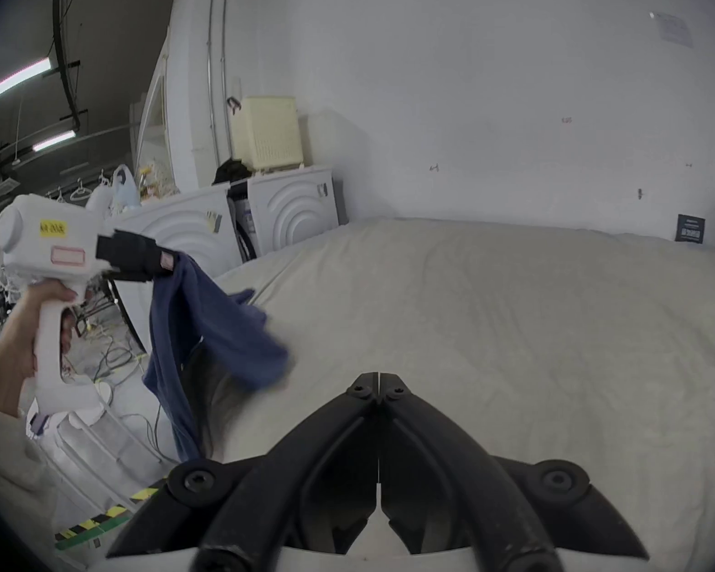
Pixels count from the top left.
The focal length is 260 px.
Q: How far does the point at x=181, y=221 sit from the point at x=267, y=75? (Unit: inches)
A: The segment joining the point at x=267, y=75 and the point at x=181, y=221 has a length of 65.5 inches.
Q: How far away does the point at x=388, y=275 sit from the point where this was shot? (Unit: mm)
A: Seen from the camera, the point at x=388, y=275 lies at a depth of 665 millimetres.
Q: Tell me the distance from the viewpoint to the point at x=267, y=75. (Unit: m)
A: The range from the camera to the point at x=267, y=75 is 1.594 metres.
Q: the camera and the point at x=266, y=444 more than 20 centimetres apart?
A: Yes
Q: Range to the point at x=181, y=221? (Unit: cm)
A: Along the camera's viewing axis, the point at x=181, y=221 is 85.2 centimetres out.
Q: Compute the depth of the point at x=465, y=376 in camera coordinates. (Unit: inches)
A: The distance between the lens and the point at x=465, y=376 is 12.9 inches.
